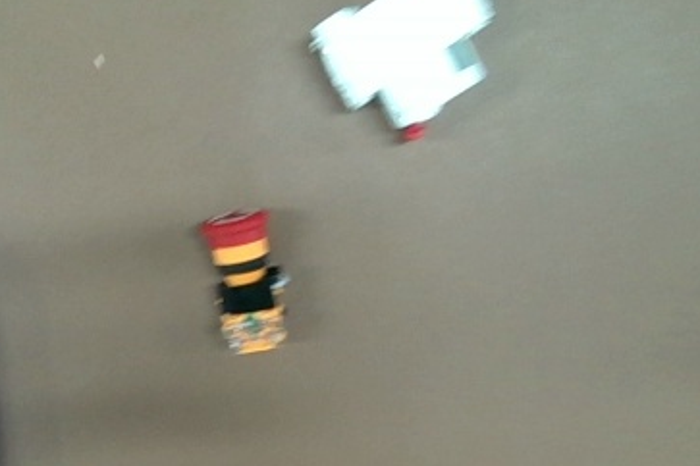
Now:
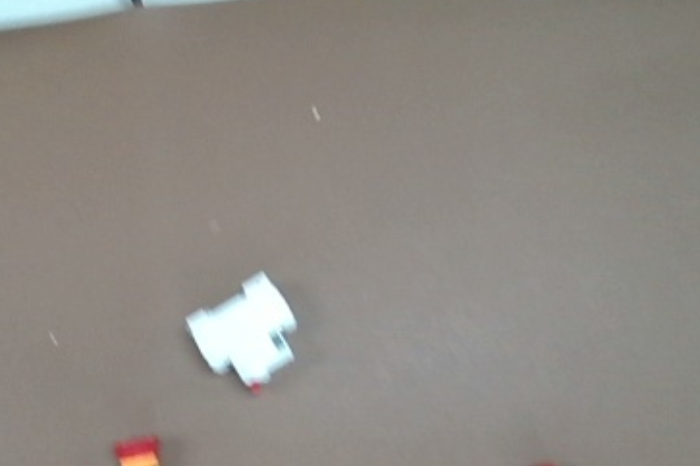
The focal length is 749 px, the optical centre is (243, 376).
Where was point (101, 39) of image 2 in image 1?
out of view
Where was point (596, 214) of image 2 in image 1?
out of view
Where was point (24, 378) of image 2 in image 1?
[59, 124]
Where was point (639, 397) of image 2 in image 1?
out of view
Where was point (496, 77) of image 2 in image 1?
out of view
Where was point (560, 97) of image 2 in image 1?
out of view
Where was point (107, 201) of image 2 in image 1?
out of view
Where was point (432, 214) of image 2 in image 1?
out of view
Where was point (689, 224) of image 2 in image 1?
out of view
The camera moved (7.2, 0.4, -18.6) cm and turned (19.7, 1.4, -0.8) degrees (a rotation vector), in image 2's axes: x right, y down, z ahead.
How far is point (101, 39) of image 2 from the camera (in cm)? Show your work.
Same point in image 1: out of view, so can't triangulate
Estimated depth ≈ 64.7 cm
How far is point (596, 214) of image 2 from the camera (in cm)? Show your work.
Same point in image 1: out of view, so can't triangulate
Estimated depth ≈ 60.2 cm
